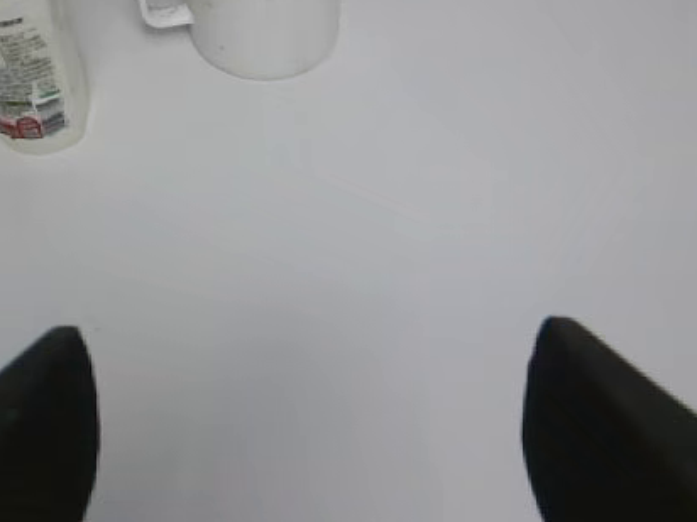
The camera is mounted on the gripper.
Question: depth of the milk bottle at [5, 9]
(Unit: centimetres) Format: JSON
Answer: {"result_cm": 35.7}

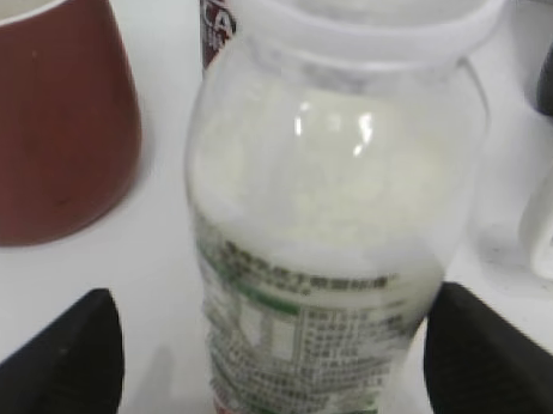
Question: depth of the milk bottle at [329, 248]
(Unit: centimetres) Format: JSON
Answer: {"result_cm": 8.9}

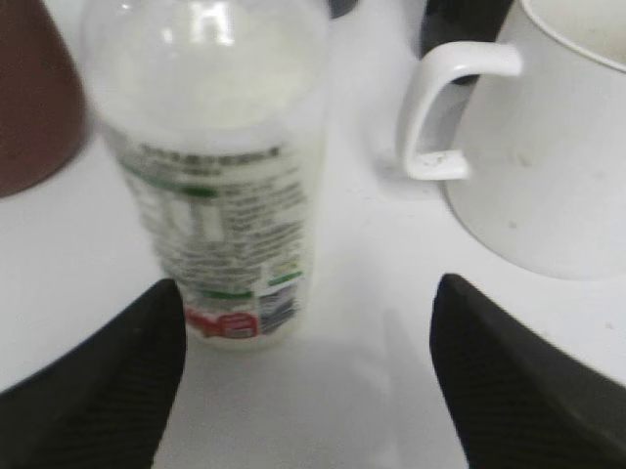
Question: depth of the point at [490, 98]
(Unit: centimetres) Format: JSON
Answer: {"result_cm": 17.9}

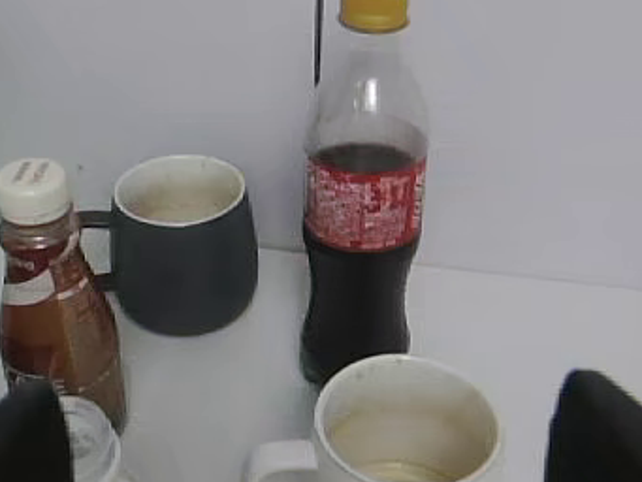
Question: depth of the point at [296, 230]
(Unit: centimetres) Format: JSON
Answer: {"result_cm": 61.8}

